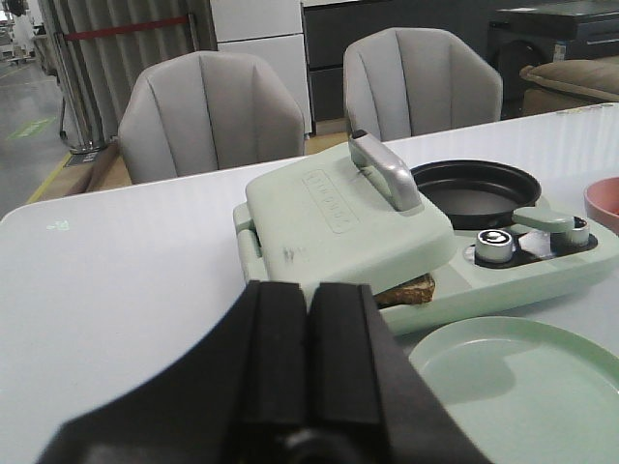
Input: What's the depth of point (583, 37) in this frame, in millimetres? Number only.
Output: 1837
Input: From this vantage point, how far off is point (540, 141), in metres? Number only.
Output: 0.903
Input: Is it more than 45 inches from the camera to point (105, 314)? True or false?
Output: False
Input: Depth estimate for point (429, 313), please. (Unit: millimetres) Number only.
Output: 421
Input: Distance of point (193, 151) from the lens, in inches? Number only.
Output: 52.6
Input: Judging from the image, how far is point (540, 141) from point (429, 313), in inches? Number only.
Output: 24.6
